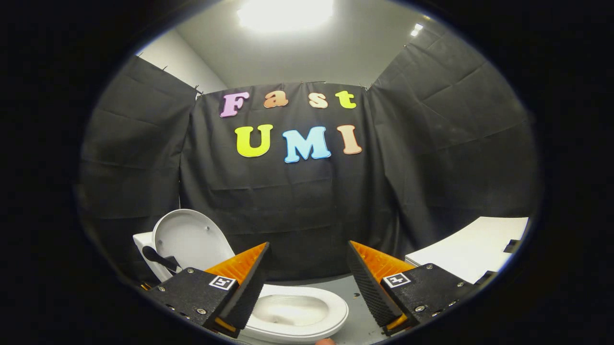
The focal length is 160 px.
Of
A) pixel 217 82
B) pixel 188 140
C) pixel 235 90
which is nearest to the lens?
pixel 188 140

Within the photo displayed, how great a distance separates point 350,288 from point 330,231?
57.2 cm

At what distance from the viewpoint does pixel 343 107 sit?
1507mm

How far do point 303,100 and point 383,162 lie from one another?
1066 millimetres

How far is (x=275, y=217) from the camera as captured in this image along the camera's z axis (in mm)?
1133

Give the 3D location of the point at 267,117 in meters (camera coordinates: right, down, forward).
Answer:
(-0.416, -0.669, 1.350)

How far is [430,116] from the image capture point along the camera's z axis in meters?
0.672

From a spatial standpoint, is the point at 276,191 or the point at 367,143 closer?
the point at 276,191

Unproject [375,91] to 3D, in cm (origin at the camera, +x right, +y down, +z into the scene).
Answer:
(69.4, -109.4, 136.3)

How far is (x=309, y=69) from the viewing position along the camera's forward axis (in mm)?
2278

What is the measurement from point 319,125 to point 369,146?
1.695 ft

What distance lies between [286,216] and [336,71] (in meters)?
2.940

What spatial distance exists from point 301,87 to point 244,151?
1093 millimetres

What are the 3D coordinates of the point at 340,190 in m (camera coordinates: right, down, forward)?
(0.232, 0.111, 1.256)

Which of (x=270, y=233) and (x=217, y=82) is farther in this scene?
(x=217, y=82)

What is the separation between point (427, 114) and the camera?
702mm

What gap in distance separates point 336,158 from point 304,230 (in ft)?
2.346

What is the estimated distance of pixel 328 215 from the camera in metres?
1.198

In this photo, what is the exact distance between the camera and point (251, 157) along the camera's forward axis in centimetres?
121.5

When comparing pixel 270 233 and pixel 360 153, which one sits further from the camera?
pixel 360 153

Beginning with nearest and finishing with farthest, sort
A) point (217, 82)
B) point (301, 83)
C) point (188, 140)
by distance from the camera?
point (188, 140)
point (301, 83)
point (217, 82)

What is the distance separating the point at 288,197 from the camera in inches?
46.46

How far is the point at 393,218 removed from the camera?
106.7cm
